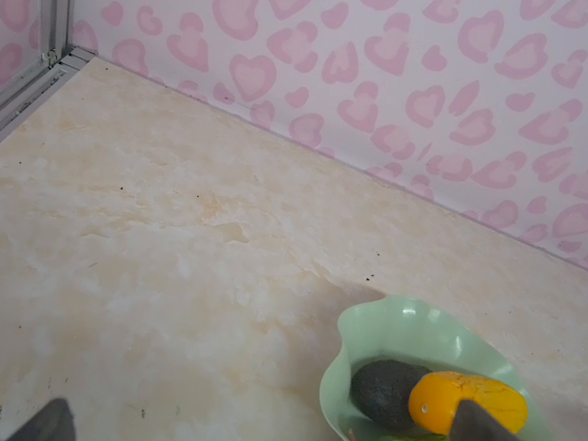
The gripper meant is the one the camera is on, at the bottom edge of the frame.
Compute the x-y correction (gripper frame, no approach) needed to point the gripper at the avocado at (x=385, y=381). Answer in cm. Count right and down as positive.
[11.2, 20.1]
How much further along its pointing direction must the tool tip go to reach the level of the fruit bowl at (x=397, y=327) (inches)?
9.0
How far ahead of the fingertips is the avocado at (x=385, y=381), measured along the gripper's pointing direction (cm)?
17.6
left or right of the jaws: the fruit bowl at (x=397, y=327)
right
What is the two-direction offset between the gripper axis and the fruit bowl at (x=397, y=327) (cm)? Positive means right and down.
[13.8, 19.4]
